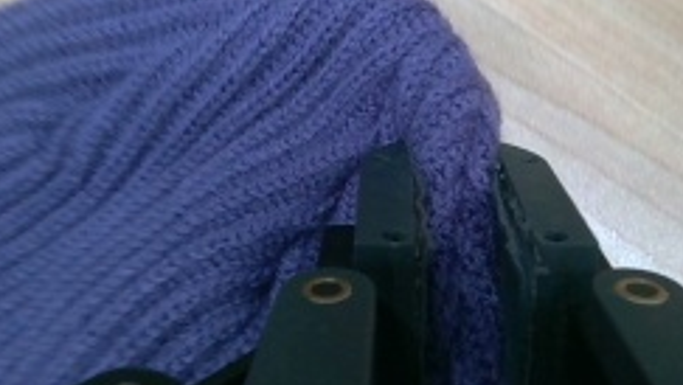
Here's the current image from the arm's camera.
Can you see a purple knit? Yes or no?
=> yes
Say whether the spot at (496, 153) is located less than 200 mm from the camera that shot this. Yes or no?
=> yes
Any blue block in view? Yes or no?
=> no
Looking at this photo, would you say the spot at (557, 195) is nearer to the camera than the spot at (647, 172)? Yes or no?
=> yes
